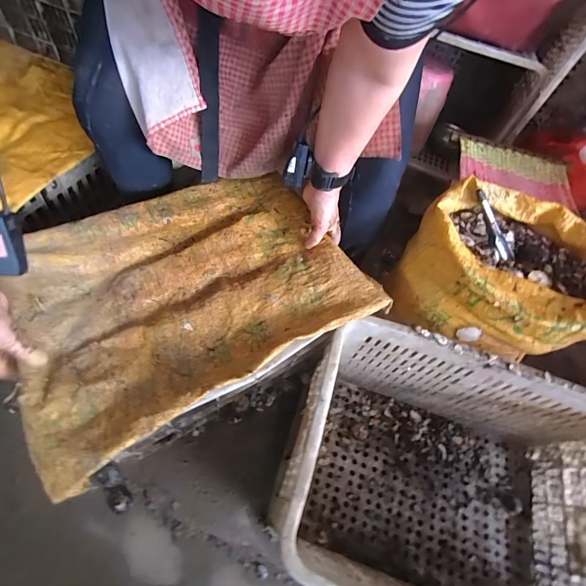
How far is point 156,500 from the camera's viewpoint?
64.0cm

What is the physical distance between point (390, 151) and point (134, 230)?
1.439 feet

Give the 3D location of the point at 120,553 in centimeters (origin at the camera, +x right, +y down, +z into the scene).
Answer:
(-31.9, 48.0, 59.6)

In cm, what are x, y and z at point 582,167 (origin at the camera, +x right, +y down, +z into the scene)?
(78.0, -34.2, 94.7)

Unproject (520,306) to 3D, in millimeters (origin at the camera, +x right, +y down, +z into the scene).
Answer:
(361, 20, 553)

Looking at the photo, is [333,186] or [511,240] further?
[511,240]

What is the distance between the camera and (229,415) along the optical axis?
71.4 cm

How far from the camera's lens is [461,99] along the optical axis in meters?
1.129

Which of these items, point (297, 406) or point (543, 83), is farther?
point (543, 83)

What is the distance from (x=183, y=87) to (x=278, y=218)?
0.264 meters

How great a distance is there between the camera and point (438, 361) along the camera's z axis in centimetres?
59.2

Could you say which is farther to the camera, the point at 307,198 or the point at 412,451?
the point at 412,451

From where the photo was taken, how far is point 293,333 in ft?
1.756

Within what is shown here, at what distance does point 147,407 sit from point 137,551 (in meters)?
0.378

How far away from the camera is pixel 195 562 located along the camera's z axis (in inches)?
23.94

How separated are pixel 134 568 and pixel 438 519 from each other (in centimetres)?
58.5

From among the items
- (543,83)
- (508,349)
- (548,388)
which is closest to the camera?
(548,388)

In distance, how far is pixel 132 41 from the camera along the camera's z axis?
1.343 feet

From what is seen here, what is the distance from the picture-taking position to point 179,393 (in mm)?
440

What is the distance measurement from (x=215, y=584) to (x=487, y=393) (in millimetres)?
602

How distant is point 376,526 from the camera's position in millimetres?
670

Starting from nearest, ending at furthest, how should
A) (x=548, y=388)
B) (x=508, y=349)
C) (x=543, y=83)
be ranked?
(x=548, y=388)
(x=508, y=349)
(x=543, y=83)

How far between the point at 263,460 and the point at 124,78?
71.7cm
